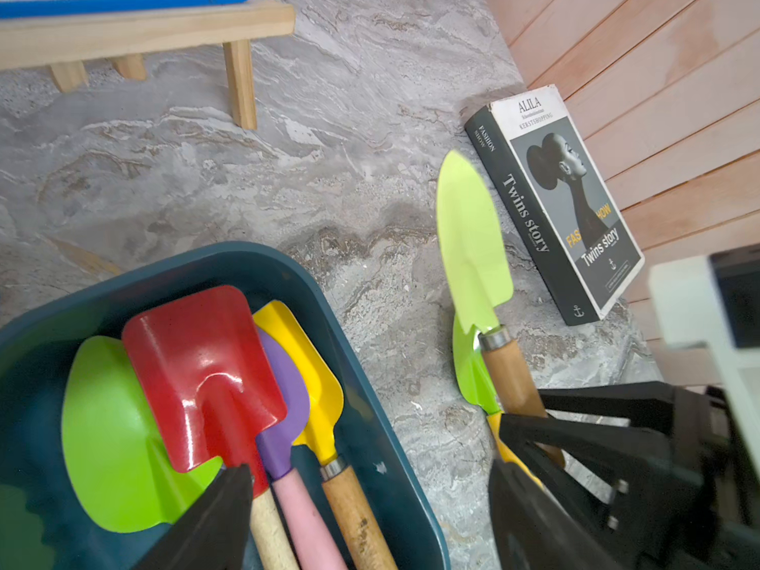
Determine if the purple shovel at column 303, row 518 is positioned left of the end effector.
Yep
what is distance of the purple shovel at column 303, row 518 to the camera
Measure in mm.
211
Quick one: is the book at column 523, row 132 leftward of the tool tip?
Nope
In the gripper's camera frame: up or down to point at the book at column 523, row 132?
up
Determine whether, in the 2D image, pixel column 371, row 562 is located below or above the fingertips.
Below
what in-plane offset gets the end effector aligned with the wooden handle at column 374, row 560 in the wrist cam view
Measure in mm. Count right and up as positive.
(2, -143)
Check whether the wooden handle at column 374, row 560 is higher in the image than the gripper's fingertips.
Nope
